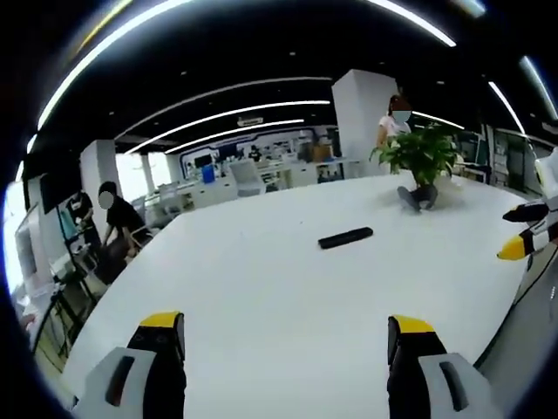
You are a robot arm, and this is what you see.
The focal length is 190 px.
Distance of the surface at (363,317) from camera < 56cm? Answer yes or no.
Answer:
Yes
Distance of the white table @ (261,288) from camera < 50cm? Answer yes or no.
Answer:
Yes
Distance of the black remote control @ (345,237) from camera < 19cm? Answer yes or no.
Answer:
No
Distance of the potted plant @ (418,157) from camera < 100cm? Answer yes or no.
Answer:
Yes
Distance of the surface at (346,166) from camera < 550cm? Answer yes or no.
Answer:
Yes
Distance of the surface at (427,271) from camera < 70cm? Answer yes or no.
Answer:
Yes
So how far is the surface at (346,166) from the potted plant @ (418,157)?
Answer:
About 282cm
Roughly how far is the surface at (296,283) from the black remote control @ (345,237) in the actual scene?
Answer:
About 18cm
